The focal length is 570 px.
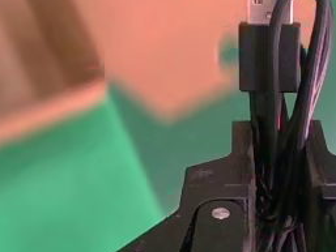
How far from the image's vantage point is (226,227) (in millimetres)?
107

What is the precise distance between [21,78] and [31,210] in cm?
10.4

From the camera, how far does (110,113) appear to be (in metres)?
0.480

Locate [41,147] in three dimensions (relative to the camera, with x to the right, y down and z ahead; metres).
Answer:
(-0.094, 0.016, 0.446)

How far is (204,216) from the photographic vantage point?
111mm

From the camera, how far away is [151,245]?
106 millimetres

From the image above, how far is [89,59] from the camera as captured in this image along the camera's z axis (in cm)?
44.7

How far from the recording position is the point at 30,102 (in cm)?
45.7

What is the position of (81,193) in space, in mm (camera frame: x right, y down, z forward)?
(-64, 52, 448)

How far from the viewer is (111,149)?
471 millimetres

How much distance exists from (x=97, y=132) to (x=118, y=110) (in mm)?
28

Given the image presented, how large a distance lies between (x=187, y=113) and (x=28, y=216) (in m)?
0.165

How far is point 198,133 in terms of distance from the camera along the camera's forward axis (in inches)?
20.18

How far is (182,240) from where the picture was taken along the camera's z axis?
0.349ft

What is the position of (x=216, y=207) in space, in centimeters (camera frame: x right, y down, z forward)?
(1.0, 1.6, 11.4)
